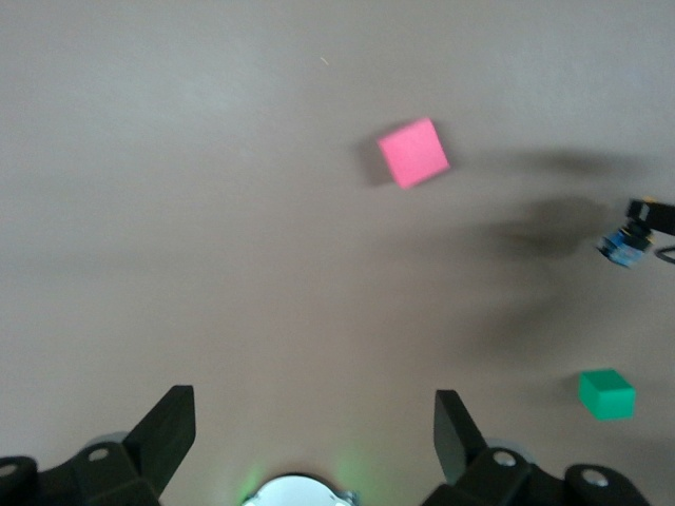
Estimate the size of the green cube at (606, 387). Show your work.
Real size ≈ 6.8 cm
Edges: (605, 370), (609, 418)
Apparent size = √((609 - 605)² + (418 - 370)²) = 48 px
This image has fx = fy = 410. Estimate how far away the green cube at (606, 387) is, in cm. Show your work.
Depth = focal length × real size / apparent size = 410 × 6.8 / 48 = 58.1 cm
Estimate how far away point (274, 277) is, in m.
0.574
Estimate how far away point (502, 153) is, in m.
0.516
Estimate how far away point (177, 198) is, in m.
0.540
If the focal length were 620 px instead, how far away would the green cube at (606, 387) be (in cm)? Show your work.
Depth = focal length × real size / apparent size = 620 × 6.8 / 48 = 87.8 cm
